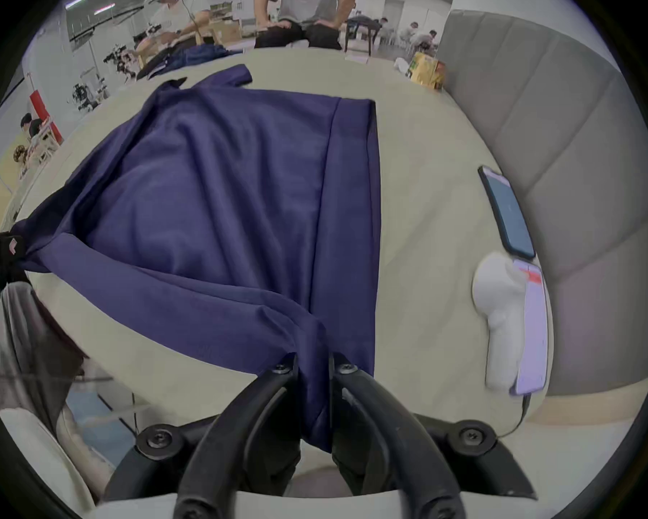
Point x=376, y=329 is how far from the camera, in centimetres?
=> The depth is 14.7 centimetres.
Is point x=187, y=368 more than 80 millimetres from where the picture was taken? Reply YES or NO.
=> YES
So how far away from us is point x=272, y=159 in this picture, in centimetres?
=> The depth is 19.2 centimetres.
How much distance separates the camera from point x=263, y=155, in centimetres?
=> The camera is 19.3 centimetres from point x=263, y=155.
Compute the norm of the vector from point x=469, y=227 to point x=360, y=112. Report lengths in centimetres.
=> 20.7 centimetres
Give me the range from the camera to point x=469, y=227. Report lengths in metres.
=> 0.201 metres, roughly.
